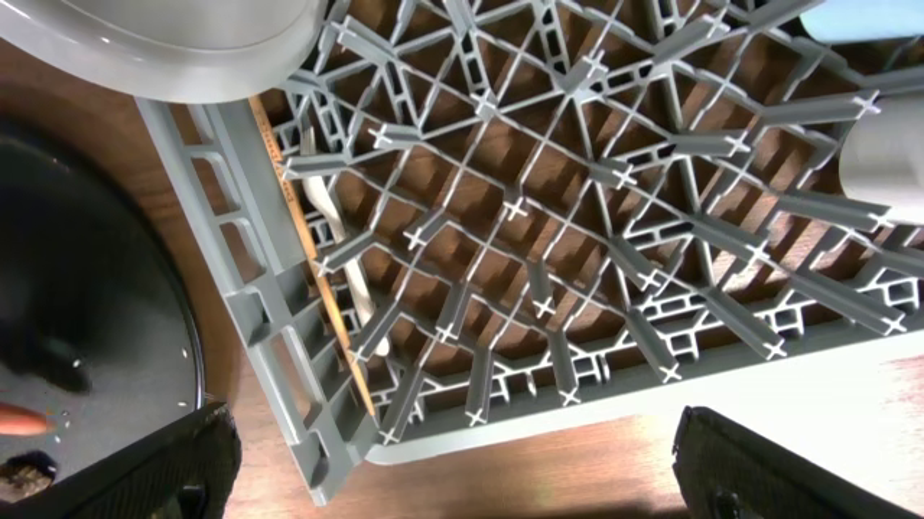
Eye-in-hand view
What's the hand-relative offset to the grey rack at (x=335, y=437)? Give it in centimetres. Use signs: + is right and down and forward. [-8.1, 16.3, 15.8]
